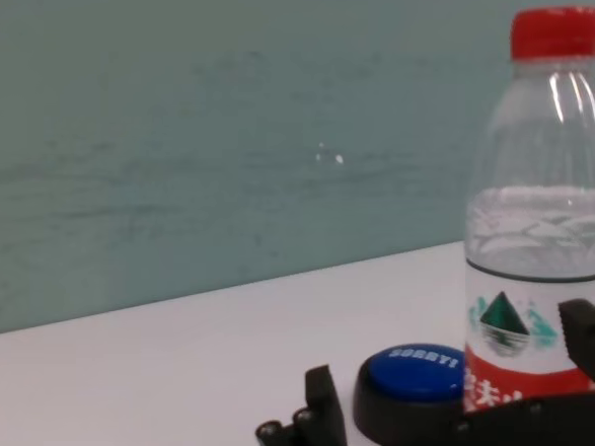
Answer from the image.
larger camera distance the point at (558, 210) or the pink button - pink button not visible
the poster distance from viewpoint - not in frame
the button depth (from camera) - 36 centimetres
